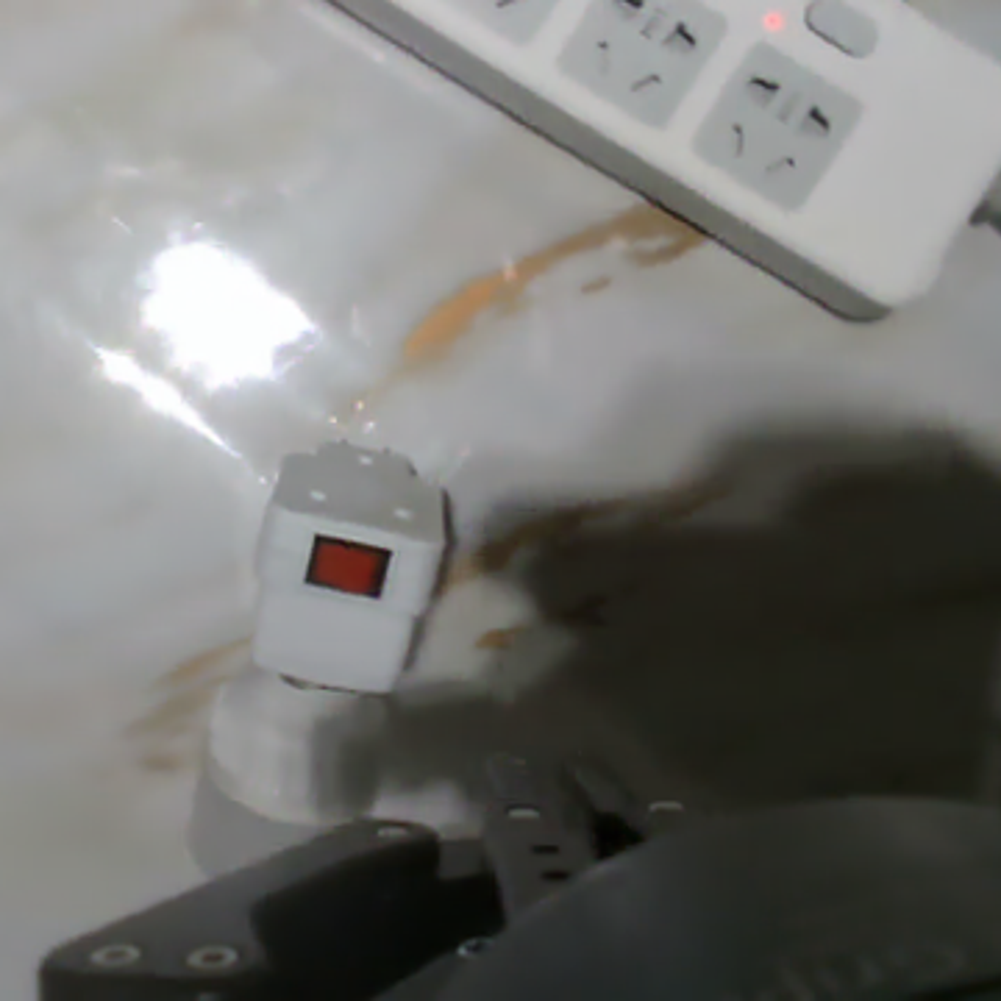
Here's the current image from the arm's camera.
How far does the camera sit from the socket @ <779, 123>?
33.0cm, roughly.
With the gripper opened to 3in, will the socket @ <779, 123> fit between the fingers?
yes
